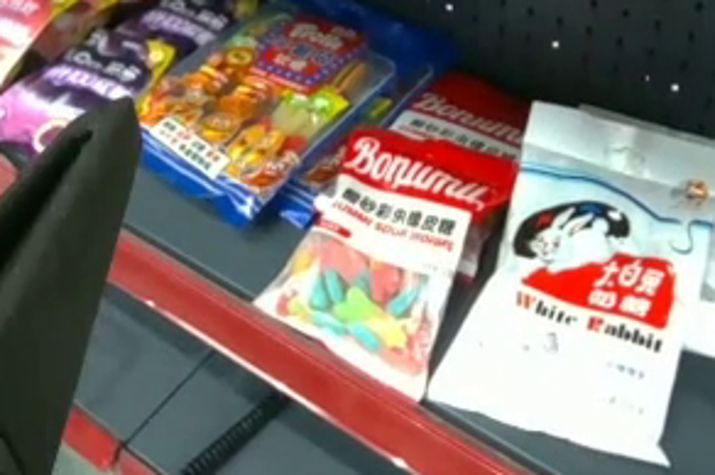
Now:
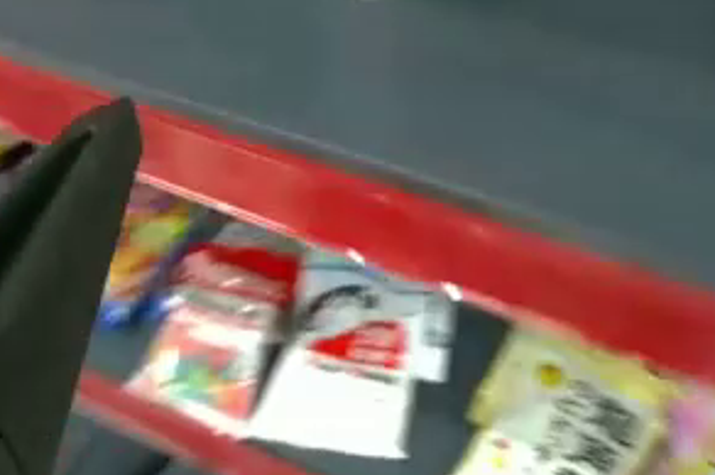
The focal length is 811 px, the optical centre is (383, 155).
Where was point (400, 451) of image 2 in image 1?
[660, 454]
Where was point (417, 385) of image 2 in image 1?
[681, 357]
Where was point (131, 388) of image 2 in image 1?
[259, 311]
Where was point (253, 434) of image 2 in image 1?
[433, 397]
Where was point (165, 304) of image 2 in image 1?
[310, 205]
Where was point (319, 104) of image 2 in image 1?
out of view
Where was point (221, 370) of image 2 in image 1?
[389, 300]
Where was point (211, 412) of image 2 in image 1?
[369, 357]
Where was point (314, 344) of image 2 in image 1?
[533, 277]
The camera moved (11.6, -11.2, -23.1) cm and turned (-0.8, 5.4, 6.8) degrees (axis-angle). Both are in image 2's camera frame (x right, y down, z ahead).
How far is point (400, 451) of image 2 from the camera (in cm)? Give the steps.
Same point in image 1: (660, 454)
Lens distortion: small
Corrected for the turn = (660, 454) rotated by (0.8, -5.4, -6.8) degrees = (607, 404)
Parallax in x = 607 - 400 = 207 px
Pixels from centre = 607 - 383 = 224 px
Depth = (focal length * move right - pixels from centre * move ahead) / parallax = (811 * 11.6 - 224 * (-23.1)) / 207 = (9407.6 - (-5174.4)) / 207 = 14582 / 207 = 70.4 cm
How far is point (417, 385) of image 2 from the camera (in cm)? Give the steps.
Same point in image 1: (681, 357)
Lens distortion: small
Corrected for the turn = (681, 357) rotated by (0.8, -5.4, -6.8) degrees = (616, 308)
Parallax in x = 616 - 417 = 199 px
Pixels from centre = 616 - 383 = 233 px
Depth = (focal length * move right - pixels from centre * move ahead) / parallax = (811 * 11.6 - 233 * (-23.1)) / 199 = (9407.6 - (-5382.3)) / 199 = 14789.9 / 199 = 74.3 cm
